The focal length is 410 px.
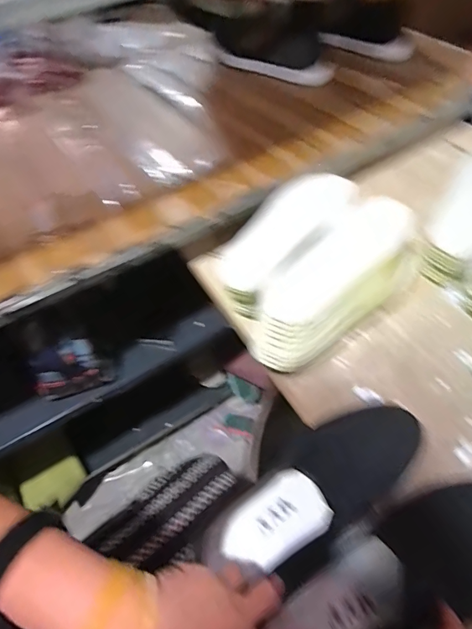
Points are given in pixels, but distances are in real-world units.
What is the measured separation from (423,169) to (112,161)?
0.495m

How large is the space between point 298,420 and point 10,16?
0.447 meters

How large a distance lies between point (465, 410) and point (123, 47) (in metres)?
0.904

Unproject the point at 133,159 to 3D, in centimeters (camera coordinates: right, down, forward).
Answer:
(-16.9, -25.5, 65.7)

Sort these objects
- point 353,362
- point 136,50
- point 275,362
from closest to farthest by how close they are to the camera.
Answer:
point 275,362 < point 353,362 < point 136,50

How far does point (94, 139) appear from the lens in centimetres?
67.1

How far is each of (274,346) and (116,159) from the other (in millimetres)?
419

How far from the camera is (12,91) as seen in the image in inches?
29.71

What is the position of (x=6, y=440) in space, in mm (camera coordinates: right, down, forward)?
(-388, 213, 655)

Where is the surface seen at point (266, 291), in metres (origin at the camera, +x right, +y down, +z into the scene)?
(0.035, -0.027, 0.491)

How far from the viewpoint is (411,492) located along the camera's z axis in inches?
15.89

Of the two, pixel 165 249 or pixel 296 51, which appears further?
pixel 296 51

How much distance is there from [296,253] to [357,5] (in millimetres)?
568

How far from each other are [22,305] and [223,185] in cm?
31.1

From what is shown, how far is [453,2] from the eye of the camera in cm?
154.8

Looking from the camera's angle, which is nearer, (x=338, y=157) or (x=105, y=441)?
(x=338, y=157)

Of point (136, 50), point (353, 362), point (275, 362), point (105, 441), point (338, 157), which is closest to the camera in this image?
point (275, 362)

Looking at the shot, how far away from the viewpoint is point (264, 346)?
472 millimetres

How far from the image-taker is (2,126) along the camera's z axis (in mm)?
680

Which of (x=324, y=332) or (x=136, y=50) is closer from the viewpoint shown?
(x=324, y=332)

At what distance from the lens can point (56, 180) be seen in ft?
2.016

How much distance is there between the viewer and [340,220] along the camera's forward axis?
531mm

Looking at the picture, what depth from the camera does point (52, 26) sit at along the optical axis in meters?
0.864
